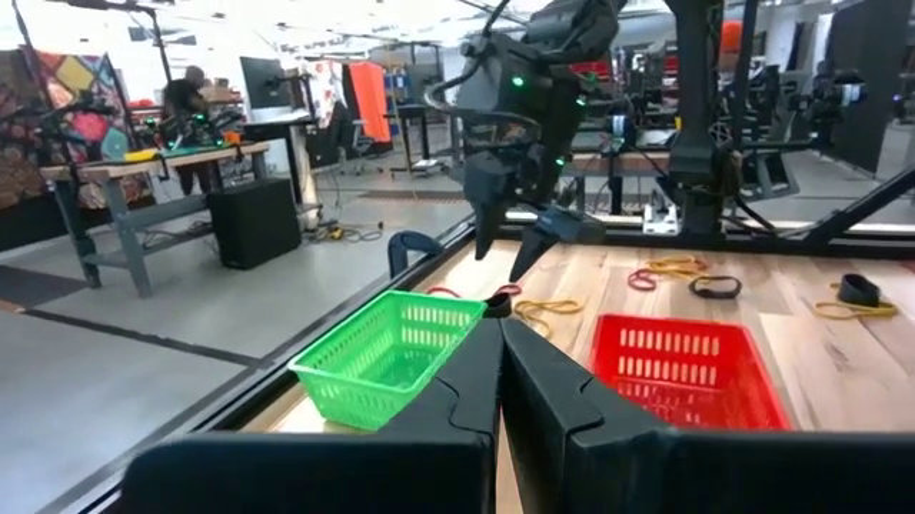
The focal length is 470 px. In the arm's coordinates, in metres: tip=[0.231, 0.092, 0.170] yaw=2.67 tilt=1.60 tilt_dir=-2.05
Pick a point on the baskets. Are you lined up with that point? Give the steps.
Baskets: pixel (399, 347)
Where the gripper would land, going straight down: below the image
Offset right in the image ≈ -0.089 m
Offset up in the image ≈ 0.322 m
Image right, in the arm's axes = (cos(yaw), sin(yaw)) = (cos(2.67), sin(2.67)) = (-0.891, 0.454)
Image up, in the arm's axes = (-sin(yaw), cos(yaw)) = (-0.454, -0.891)
Move = offset right * image right + offset up * image up = -0.089 * (-0.891, 0.454) + 0.322 * (-0.454, -0.891) = (-0.067, -0.327) m
Target = tip + move = (0.231, 0.092) + (-0.067, -0.327) = (0.164, -0.235) m
Length of the move = sqrt((-0.067)^2 + (-0.327)^2) = 0.334 m
Lined up (within 0.02 m)? 0.334 >= 0.02, so no
